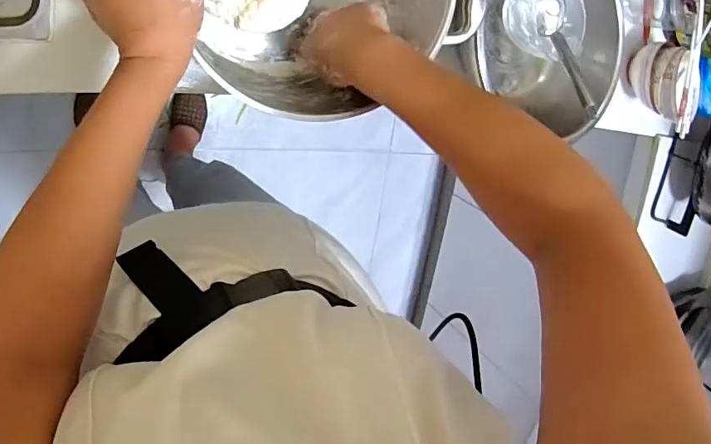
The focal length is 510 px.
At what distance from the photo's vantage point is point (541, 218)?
30.5 centimetres

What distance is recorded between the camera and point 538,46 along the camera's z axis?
1.982ft

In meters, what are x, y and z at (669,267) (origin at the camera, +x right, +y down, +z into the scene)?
(0.753, 0.112, 1.042)

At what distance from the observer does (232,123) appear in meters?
1.28

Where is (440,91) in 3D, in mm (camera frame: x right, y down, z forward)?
(61, -90, 349)

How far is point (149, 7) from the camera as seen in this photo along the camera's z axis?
0.947 ft

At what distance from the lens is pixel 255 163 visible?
135.7 centimetres

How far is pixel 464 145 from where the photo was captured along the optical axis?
1.116 feet

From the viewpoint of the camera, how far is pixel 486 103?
33.8 cm

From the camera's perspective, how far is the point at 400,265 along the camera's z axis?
1712 millimetres

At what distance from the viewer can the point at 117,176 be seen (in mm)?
294

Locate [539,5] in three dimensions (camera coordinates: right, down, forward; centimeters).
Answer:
(24.4, -26.6, 57.8)
